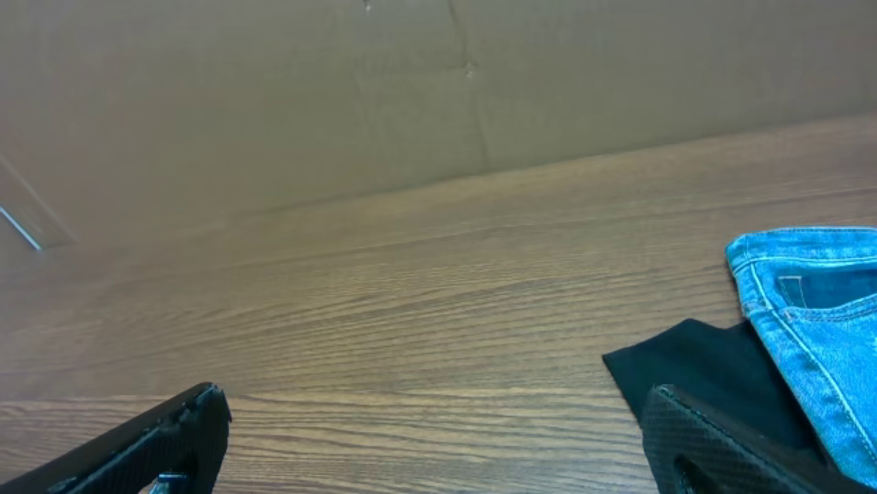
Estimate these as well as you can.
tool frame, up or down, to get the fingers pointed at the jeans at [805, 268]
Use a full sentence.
In gripper coordinates, pointing straight at the jeans at [805, 268] requires the gripper to move down.
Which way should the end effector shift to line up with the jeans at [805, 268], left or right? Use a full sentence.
The lateral correction needed for the jeans at [805, 268] is to the right.
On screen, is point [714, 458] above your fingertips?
No.
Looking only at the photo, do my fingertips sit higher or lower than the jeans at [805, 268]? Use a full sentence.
The fingertips are lower in the photo.
